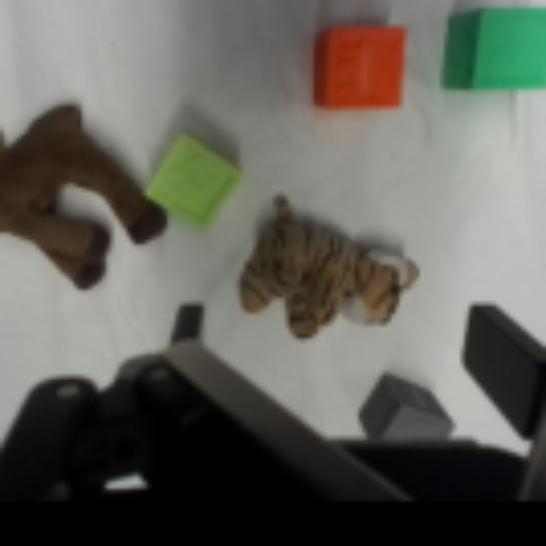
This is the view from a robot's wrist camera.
Q1. What is the distance between the camera and the green block located at column 503, row 46?
[A] 26.1 inches
[B] 13.7 inches
A1. B

Q2. Find which of point column 160, row 258 and the red block located at column 360, row 67 lies farther from the camera.
[A] point column 160, row 258
[B] the red block located at column 360, row 67
A2. A

Q3. Please compute the straight-line distance between the red block located at column 360, row 67 and the green block located at column 503, row 46.
[A] 6.6 inches
[B] 3.9 inches
A3. B

Q4. Please compare point column 323, row 368 and point column 38, row 165 and say which is nearer to the camera.
[A] point column 323, row 368
[B] point column 38, row 165
A4. B

Q5. Can you tell how far point column 193, row 230 is from the camera?
[A] 16.6 inches
[B] 10.4 inches
A5. A

